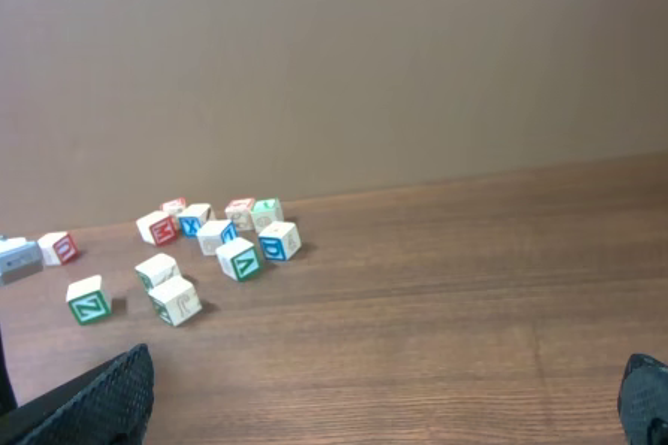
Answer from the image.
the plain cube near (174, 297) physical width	3.8 centimeters.
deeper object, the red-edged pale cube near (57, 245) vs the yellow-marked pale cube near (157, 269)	The red-edged pale cube.
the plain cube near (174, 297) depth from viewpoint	43.3 centimeters.
